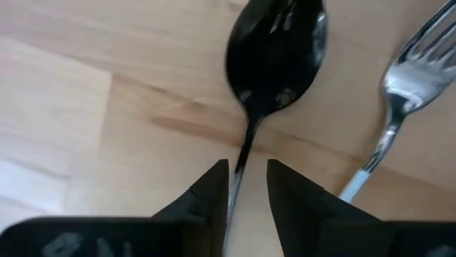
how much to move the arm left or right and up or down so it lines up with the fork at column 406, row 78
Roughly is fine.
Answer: 6cm right, then 4cm up
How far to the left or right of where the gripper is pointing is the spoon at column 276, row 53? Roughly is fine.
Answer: 1cm right
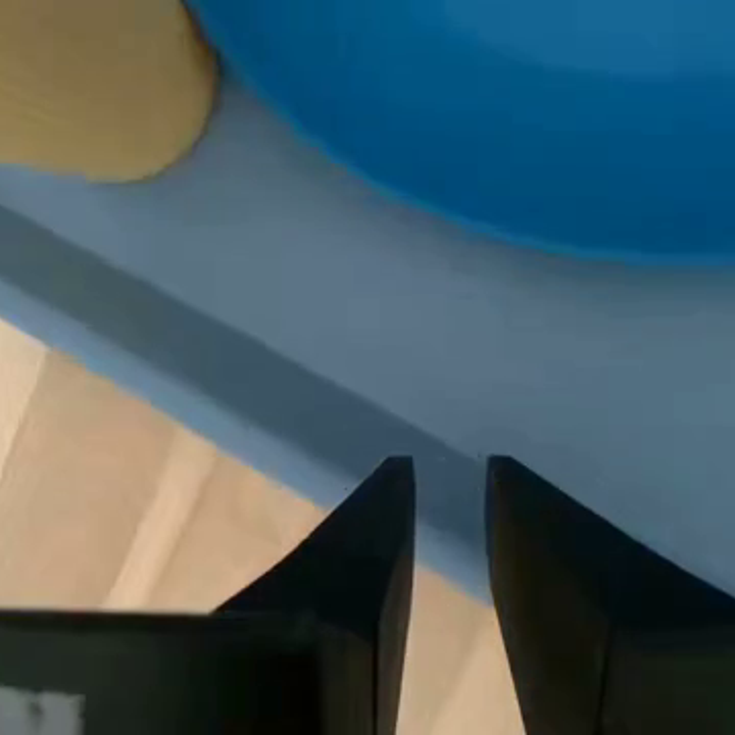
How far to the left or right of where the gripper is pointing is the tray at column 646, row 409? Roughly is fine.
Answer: 5cm right
